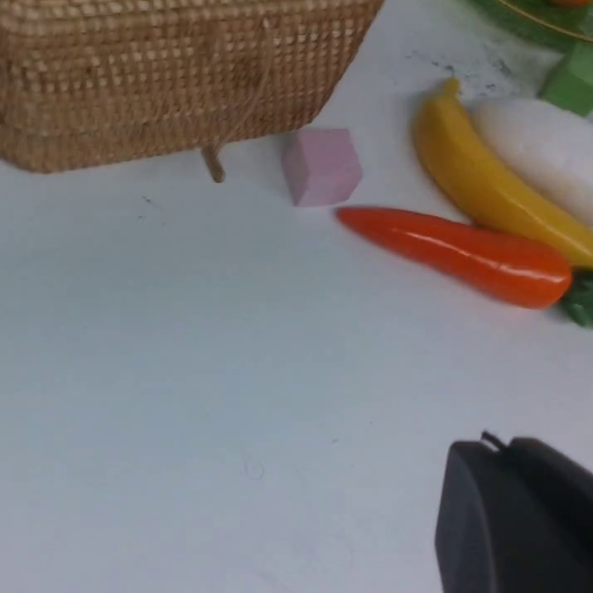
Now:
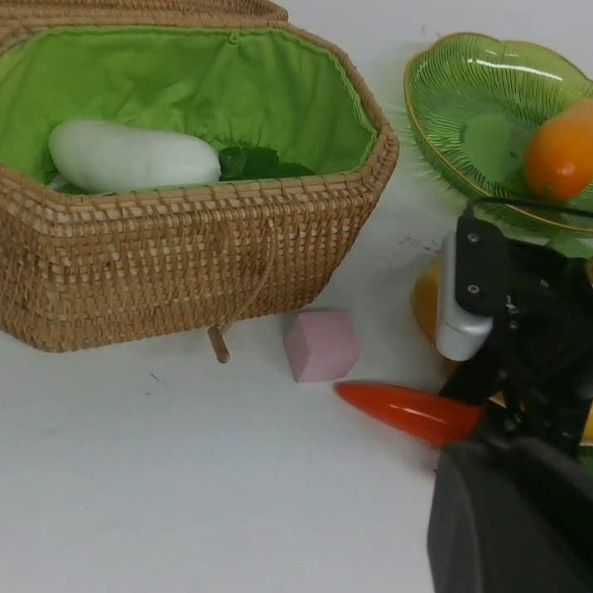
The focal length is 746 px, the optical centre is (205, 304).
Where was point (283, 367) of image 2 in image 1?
[282, 191]
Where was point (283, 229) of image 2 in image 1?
[280, 32]
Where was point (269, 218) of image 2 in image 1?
[264, 17]
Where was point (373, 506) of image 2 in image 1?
[368, 329]
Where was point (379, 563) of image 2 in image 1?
[372, 383]
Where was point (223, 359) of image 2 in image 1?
[218, 178]
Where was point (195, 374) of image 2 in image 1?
[187, 198]
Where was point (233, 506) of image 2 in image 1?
[226, 329]
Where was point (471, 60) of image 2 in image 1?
out of view
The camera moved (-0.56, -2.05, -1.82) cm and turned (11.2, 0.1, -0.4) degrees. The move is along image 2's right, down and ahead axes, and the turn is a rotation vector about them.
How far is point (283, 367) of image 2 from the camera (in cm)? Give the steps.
In image 1: (282, 191)
Lens distortion: small
With the camera's turn undone = (282, 191) rotated by (-11.2, -0.1, 0.4) degrees = (280, 338)
Shift in y = 338 - 367 = -29 px
Pixels from centre = 338 - 304 = 34 px
Depth = (focal length × move down - pixels from centre × move ahead) / shift = (746 × (-2.05) - 34 × (-1.82)) / (-29) = (-1529.3 - (-61.88)) / (-29) = -1467.42 / (-29) = 50.6 cm
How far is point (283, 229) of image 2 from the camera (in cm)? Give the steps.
In image 1: (280, 32)
Lens distortion: small
With the camera's turn undone = (280, 32) rotated by (-11.2, -0.1, 0.4) degrees = (276, 189)
Shift in y = 189 - 229 = -40 px
Pixels from centre = 189 - 304 = -115 px
Depth = (focal length × move down - pixels from centre × move ahead) / shift = (746 × (-2.05) - (-115) × (-1.82)) / (-40) = (-1529.3 - 209.3) / (-40) = -1738.6 / (-40) = 43.5 cm
